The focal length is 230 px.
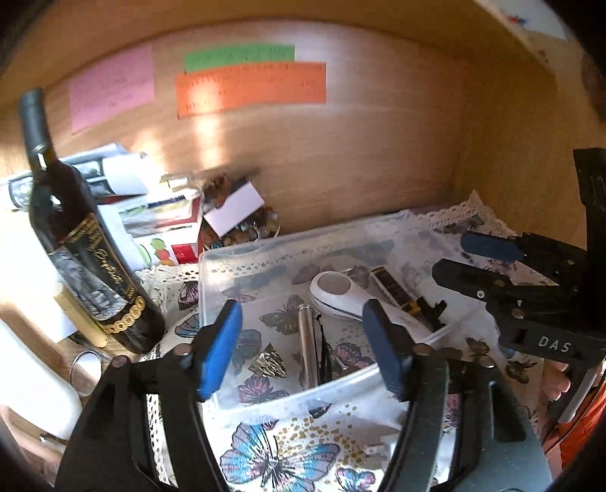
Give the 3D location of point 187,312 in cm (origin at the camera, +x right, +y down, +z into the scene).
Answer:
(-13.5, 7.7, 23.9)

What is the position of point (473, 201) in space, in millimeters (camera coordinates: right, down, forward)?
(344, -88, 376)

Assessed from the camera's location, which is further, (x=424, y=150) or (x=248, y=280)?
(x=424, y=150)

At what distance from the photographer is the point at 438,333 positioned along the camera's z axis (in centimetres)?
14.5

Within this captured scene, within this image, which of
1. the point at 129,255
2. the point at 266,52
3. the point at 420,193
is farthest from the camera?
the point at 420,193

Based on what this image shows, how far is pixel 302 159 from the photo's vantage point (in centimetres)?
33.4

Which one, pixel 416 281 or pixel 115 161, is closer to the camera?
pixel 115 161

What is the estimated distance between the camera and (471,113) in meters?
0.32

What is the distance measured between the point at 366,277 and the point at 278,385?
17.0cm

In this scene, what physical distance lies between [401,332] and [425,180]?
0.44 meters

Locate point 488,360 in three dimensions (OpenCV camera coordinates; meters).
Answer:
(0.207, 0.129, 0.176)

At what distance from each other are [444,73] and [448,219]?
28.9cm

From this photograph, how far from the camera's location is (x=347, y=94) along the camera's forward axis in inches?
11.38

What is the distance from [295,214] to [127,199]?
25.9 centimetres

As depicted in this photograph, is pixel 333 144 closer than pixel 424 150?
Yes

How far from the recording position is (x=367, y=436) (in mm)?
140

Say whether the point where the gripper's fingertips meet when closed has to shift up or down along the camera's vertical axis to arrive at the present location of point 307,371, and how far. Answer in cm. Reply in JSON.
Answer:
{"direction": "down", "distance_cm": 8.2}

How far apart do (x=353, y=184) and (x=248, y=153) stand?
184mm

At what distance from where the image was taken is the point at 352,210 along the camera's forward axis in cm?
41.5

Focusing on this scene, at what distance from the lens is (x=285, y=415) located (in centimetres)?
15.7

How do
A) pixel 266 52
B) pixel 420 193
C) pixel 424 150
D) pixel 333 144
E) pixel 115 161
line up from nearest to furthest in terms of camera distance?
pixel 115 161 → pixel 266 52 → pixel 333 144 → pixel 424 150 → pixel 420 193

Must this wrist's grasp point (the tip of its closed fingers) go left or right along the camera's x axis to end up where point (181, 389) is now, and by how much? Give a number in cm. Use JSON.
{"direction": "left", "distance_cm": 3.5}

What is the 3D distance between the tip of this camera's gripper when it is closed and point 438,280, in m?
0.09

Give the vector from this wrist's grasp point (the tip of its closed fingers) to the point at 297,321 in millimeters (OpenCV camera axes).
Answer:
(-6, 46, 108)

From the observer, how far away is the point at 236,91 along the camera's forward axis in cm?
24.6

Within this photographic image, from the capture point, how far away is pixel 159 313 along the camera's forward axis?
22.8 centimetres

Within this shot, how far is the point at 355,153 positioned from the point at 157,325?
372 millimetres
